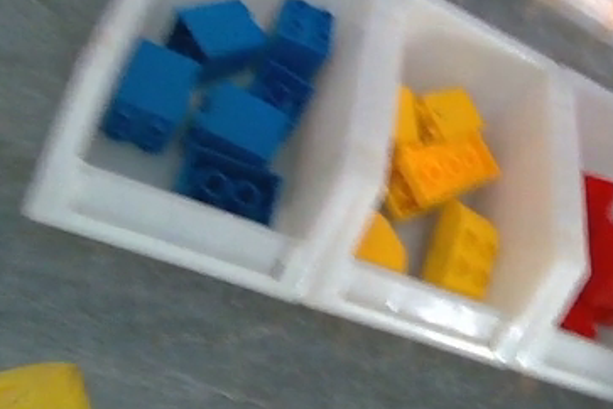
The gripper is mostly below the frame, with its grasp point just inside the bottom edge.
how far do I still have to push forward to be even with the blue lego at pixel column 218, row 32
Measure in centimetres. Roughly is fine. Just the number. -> 27
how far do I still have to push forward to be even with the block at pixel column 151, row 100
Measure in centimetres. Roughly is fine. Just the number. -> 22
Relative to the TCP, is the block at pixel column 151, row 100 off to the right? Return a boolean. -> false
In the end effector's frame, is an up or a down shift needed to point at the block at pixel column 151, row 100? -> down
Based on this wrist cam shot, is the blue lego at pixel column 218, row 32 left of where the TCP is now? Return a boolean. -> true
